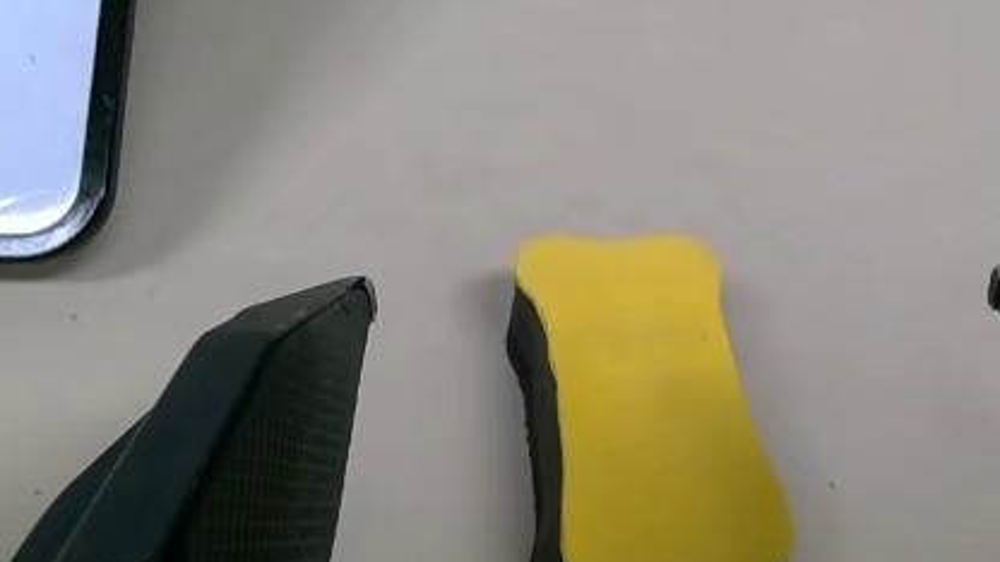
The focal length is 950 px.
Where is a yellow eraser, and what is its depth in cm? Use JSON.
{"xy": [662, 512], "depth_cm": 13.6}
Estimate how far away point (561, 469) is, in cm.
13.9
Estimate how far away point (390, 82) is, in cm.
23.7
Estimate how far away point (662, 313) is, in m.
0.164
